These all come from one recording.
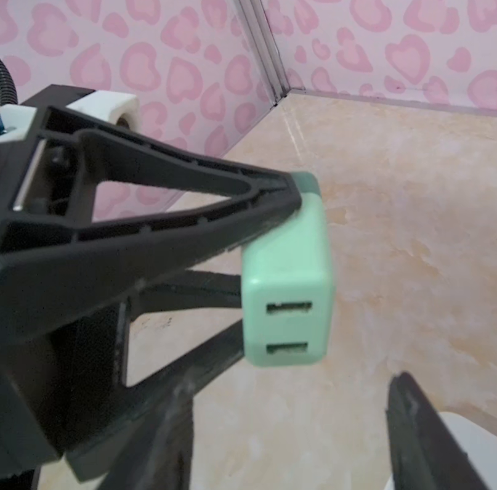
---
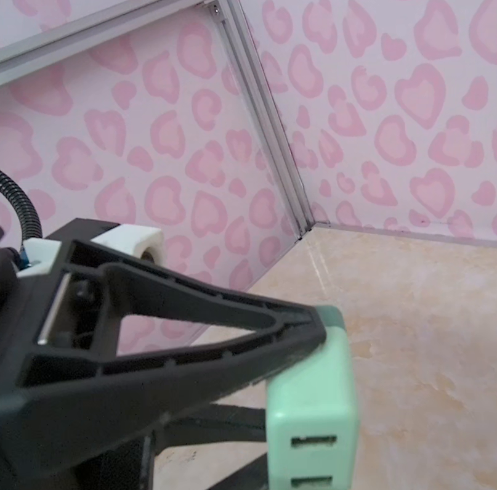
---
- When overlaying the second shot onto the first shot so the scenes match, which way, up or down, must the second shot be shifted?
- up
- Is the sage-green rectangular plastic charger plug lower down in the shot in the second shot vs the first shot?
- yes
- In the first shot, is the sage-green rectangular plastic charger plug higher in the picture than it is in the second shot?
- yes
